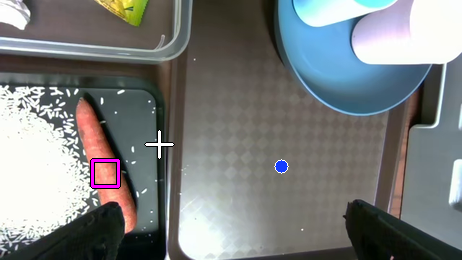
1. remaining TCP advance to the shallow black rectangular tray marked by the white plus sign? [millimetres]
Approx. 142mm
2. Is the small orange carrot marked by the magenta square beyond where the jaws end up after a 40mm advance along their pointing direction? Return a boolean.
True
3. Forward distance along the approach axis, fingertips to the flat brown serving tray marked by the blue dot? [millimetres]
Approx. 165mm
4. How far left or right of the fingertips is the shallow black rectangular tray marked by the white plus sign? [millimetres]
76mm left
